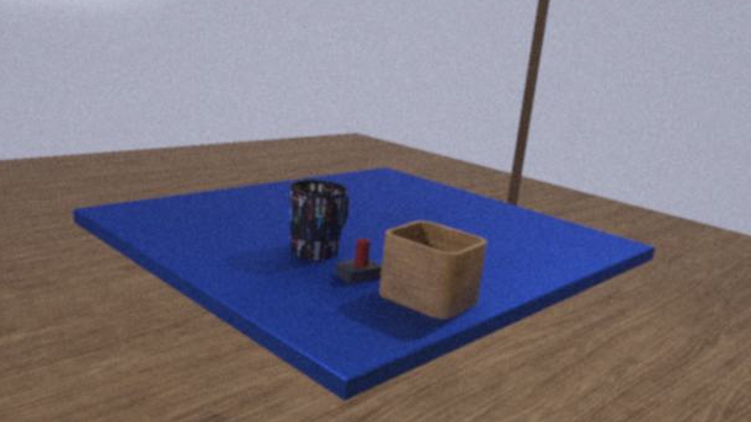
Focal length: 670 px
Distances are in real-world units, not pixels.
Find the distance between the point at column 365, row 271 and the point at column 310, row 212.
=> 0.138 m
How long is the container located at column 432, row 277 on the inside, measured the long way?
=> 0.114 m
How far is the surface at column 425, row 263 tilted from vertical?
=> 0°
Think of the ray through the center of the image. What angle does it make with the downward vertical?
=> 74°
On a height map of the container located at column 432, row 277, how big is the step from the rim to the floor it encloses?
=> 0.090 m
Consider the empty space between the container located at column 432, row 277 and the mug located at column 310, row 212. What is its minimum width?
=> 0.132 m
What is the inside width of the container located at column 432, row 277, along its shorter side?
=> 0.099 m
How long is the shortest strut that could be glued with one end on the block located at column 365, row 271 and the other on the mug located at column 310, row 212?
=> 0.058 m
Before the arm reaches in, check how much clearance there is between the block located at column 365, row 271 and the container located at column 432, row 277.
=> 0.025 m
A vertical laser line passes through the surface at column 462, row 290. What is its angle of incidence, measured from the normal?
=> 90°
